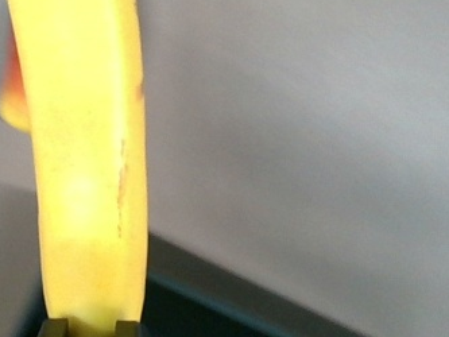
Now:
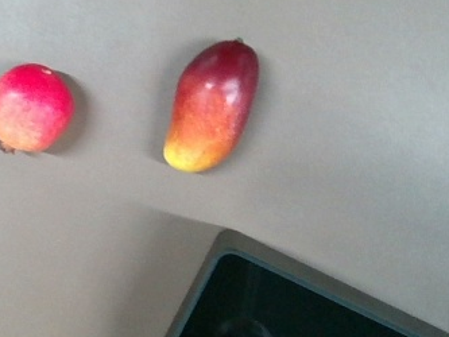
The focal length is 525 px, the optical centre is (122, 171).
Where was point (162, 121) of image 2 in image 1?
[4, 66]
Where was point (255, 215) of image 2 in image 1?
hidden
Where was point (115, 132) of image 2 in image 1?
out of view
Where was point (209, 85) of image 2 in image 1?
hidden
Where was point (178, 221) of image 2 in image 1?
[28, 197]
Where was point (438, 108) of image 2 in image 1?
[347, 58]
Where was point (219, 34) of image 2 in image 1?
out of view
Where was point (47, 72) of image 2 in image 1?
out of view
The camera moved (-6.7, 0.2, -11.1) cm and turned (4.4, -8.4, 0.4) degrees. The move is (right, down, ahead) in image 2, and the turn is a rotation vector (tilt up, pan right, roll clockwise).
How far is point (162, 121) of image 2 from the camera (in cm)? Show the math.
Same point in image 1: (4, 66)
Lens distortion: small
With the camera's turn undone = (4, 66) rotated by (-4.4, 8.4, -0.4) degrees = (83, 110)
Parallax in x = 83 - 162 = -79 px
Pixels from centre = 83 - 122 = -39 px
Depth = (focal length * move right - pixels from centre * move ahead) / parallax = (525 * (-6.7) - (-39) * (-11.1)) / (-79) = (-3517.5 - 432.9) / (-79) = -3950.4 / (-79) = 50.0 cm
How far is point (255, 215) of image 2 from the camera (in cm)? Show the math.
Same point in image 1: hidden, so can't triangulate
Estimated depth: about 50.3 cm
